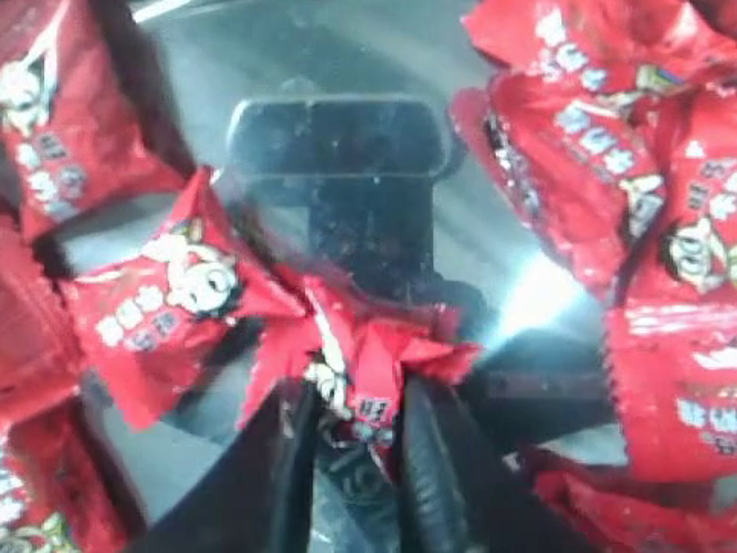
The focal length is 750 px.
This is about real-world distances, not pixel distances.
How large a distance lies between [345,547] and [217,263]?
58 millimetres

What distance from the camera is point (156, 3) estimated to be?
12.0 centimetres

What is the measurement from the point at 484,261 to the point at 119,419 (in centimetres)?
7.0

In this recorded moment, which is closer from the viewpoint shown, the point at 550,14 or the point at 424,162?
the point at 550,14

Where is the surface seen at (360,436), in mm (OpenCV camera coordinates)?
(-1, 23, 109)

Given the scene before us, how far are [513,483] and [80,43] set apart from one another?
83 millimetres

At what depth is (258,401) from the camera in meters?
0.116

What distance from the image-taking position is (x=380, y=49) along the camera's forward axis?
0.410 feet

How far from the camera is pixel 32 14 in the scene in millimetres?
105

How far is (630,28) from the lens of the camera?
10.5 centimetres

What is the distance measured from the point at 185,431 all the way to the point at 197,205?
4.7cm

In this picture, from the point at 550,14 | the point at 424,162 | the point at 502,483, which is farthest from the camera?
the point at 424,162

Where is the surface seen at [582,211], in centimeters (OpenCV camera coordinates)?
(3.1, -0.9, 11.0)

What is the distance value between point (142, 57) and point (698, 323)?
0.099 m

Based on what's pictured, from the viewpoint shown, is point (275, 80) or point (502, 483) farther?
point (275, 80)

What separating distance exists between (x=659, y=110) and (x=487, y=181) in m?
0.029

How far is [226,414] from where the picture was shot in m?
0.134

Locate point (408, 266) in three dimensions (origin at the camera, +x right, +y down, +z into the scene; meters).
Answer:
(0.007, -0.002, 0.132)

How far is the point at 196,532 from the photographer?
2.96 inches

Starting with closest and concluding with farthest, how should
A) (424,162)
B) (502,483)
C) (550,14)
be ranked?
(502,483) < (550,14) < (424,162)

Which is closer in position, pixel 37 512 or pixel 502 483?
pixel 502 483

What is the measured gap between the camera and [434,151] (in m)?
0.128

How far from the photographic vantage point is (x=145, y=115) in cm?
11.9
